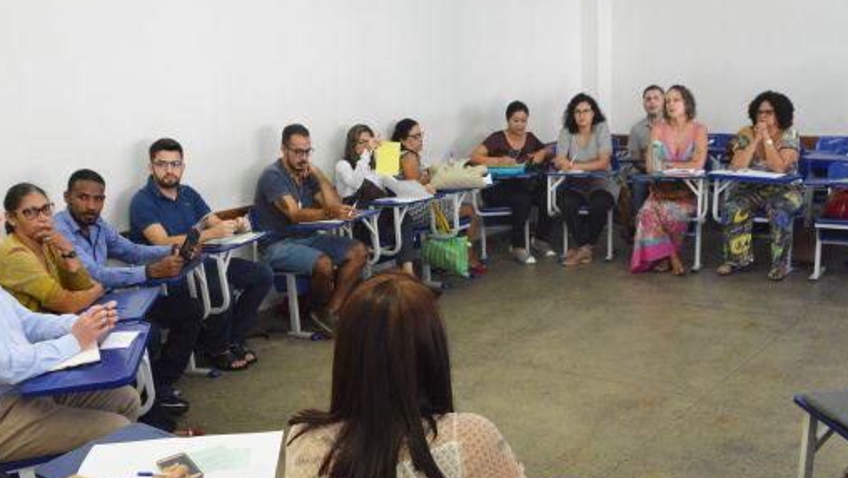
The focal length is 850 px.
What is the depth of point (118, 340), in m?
2.844
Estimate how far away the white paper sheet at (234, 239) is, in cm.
460.9
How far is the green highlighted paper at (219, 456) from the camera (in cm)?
190.7
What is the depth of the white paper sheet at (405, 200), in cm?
568.0
